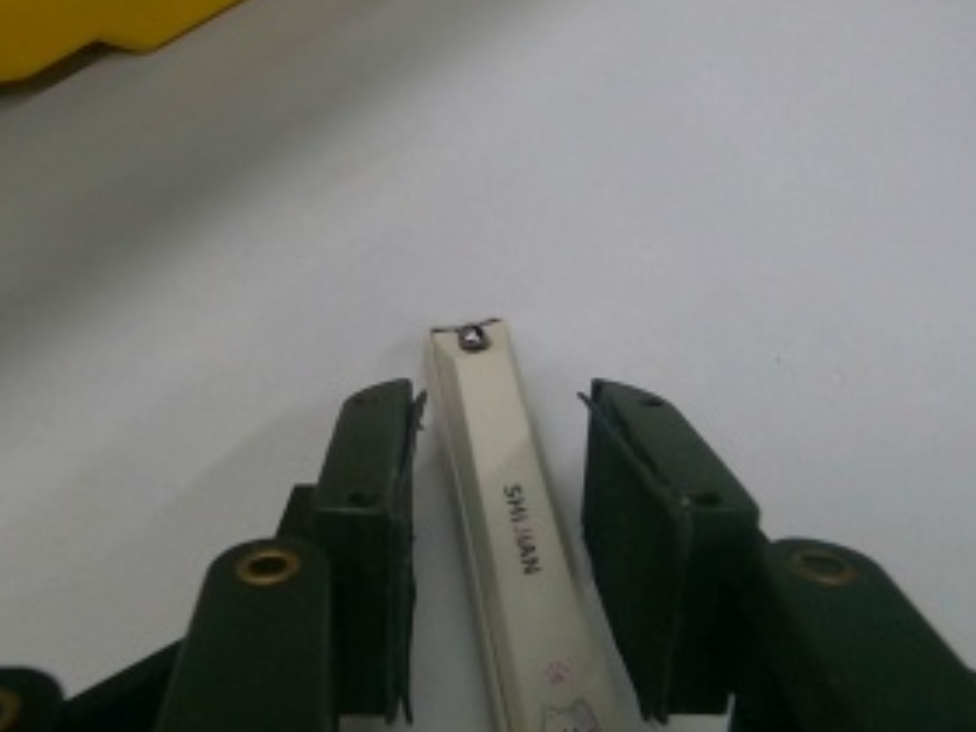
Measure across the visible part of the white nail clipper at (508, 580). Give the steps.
Physical size ~ 1.4 cm
Edges: (473, 587), (573, 568)
Apparent size = sqrt((573 - 473)**2 + (587 - 568)**2) = 102 px
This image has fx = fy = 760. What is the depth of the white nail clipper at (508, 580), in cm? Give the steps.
Distance from the camera = focal length * physical size / apparent size = 760 * 1.4 / 102 = 10.4 cm
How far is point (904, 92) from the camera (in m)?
0.149
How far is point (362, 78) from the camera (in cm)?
15.0
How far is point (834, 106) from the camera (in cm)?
14.7
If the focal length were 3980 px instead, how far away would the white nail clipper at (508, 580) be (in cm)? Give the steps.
Distance from the camera = focal length * physical size / apparent size = 3980 * 1.4 / 102 = 54.6 cm
